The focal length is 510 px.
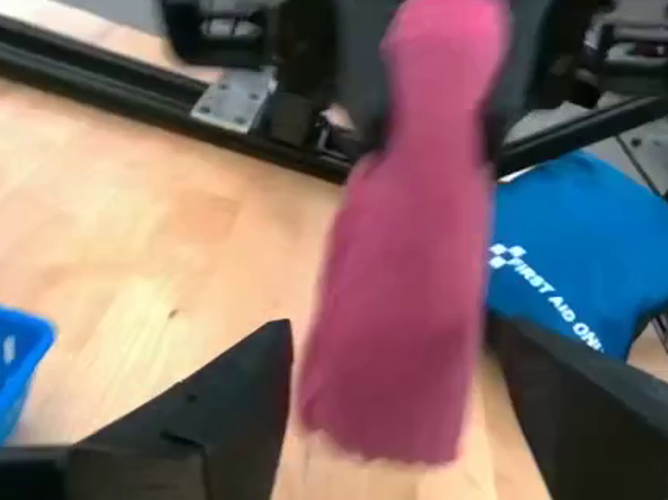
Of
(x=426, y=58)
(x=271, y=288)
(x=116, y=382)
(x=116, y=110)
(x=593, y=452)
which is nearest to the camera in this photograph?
(x=593, y=452)

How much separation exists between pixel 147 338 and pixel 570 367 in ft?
0.816

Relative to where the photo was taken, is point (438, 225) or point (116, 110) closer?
point (438, 225)

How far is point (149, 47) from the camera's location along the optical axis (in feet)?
1.718

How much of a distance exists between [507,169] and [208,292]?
10.72 inches

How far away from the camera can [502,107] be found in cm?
9.6

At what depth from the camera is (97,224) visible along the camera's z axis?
0.333 meters

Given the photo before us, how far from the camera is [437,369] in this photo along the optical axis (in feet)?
0.341

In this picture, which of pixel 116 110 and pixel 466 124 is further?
pixel 116 110

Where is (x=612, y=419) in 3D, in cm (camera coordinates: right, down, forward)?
(3.8, 2.3, 6.7)

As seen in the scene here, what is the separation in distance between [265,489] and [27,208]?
31.0cm

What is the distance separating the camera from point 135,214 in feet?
1.150

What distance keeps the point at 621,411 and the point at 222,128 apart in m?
0.407

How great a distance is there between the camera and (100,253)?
31.6cm

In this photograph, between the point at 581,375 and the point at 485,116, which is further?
the point at 485,116

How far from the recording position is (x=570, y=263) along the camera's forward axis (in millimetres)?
337

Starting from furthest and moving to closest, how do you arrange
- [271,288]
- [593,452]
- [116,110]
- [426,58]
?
[116,110]
[271,288]
[426,58]
[593,452]

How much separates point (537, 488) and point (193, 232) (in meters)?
0.268

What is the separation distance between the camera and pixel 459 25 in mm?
90

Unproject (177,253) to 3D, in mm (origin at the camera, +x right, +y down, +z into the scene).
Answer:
(-102, 3, 335)

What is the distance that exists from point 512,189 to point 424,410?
0.320 meters

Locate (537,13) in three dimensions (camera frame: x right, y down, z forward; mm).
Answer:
(46, -54, 112)

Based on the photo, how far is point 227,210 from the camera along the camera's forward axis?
0.382 meters
